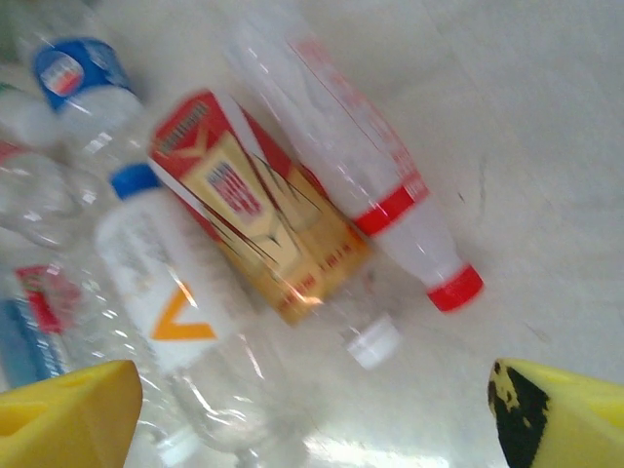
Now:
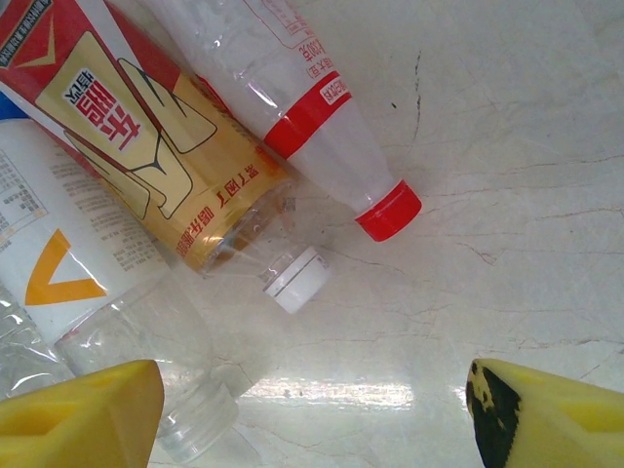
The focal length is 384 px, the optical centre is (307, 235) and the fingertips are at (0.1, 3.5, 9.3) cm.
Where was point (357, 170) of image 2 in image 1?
[429, 251]
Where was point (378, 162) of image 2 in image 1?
[449, 246]
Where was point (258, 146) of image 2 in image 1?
[349, 226]
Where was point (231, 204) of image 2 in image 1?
[329, 273]
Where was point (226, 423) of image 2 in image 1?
[295, 464]
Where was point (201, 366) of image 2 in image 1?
[276, 409]
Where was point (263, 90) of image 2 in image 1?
[358, 182]
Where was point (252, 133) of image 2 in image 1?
[344, 214]
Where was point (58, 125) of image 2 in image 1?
[196, 199]
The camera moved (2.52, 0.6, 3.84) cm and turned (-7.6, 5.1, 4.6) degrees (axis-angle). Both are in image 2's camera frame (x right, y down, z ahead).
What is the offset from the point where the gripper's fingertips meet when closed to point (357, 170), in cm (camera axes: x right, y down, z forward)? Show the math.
Same point in image 1: (429, 251)
Lens distortion: small
With the camera's turn undone = (429, 251) rotated by (7.6, -5.1, -4.6) degrees = (392, 192)
Parallax in x = 392 - 357 = 35 px
Pixels from centre = 392 - 307 = 85 px
Depth = (focal length × move right - pixels from centre × move ahead) / parallax = (384 × 2.52 - 85 × 3.84) / 35 = (967.68 - 326.4) / 35 = 641.28 / 35 = 18.3 cm
Right of the camera = (x - centre x) × depth / focal length = (357 - 307) × 18.3 / 384 = 2.4 cm
Down from the camera = (y - centre y) × depth / focal length = (170 - 235) × 18.3 / 384 = -3.1 cm
From the fingertips = (right, down, depth) - fingertips = (2.4, -3.1, 18.3) - (0.1, 3.5, 9.3) = (2.3, -6.6, 9.0) cm
Between the fingers? no
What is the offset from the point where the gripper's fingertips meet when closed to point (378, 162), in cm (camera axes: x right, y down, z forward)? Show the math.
Same point in image 1: (449, 246)
Lens distortion: small
With the camera's turn undone = (449, 246) rotated by (7.6, -5.1, -4.6) degrees = (410, 185)
Parallax in x = 410 - 378 = 32 px
Pixels from centre = 410 - 307 = 103 px
Depth = (focal length × move right - pixels from centre × move ahead) / parallax = (384 × 2.52 - 103 × 3.84) / 32 = (967.68 - 395.52) / 32 = 572.16 / 32 = 17.9 cm
Right of the camera = (x - centre x) × depth / focal length = (378 - 307) × 17.9 / 384 = 3.3 cm
Down from the camera = (y - centre y) × depth / focal length = (162 - 235) × 17.9 / 384 = -3.4 cm
From the fingertips = (right, down, depth) - fingertips = (3.3, -3.4, 17.9) - (0.1, 3.5, 9.3) = (3.2, -6.9, 8.6) cm
Between the fingers? no
